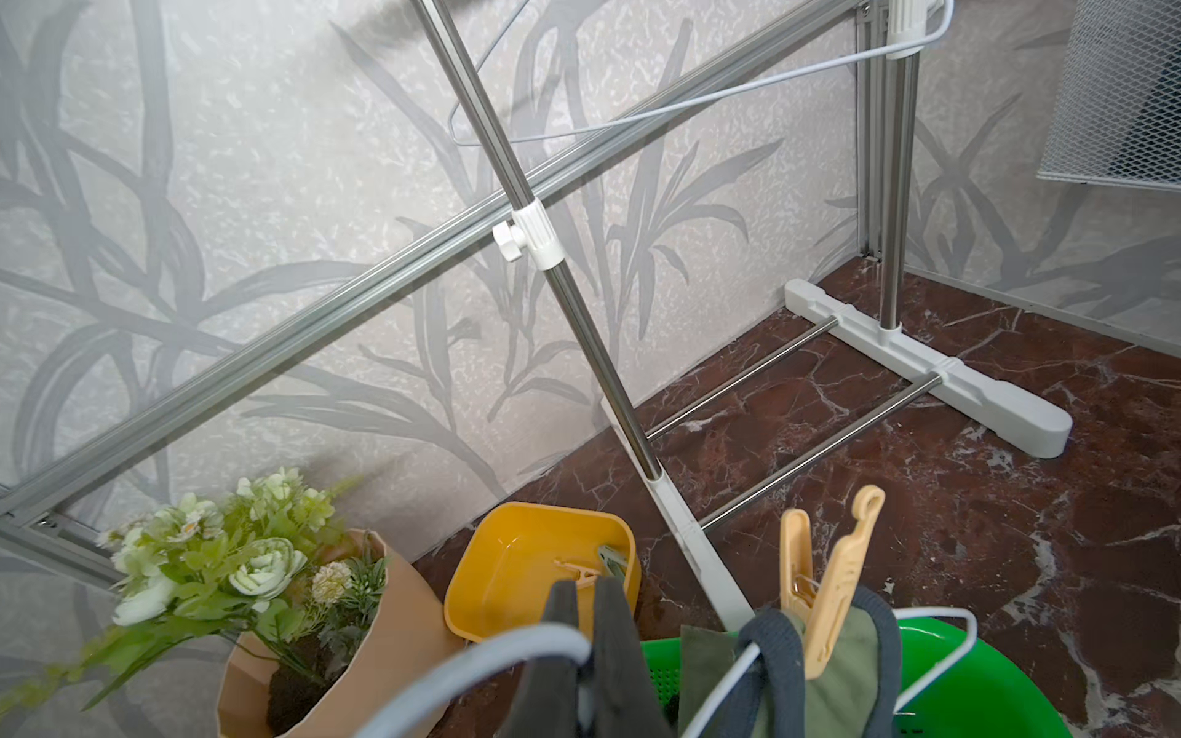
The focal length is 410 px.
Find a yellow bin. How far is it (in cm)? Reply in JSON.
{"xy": [526, 539], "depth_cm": 60.9}
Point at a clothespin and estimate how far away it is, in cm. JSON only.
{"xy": [822, 606], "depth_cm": 15.8}
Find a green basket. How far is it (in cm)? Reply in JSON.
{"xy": [982, 700], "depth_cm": 28.9}
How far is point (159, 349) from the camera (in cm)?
44.9
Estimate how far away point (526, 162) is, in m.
0.516
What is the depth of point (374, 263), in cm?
49.9
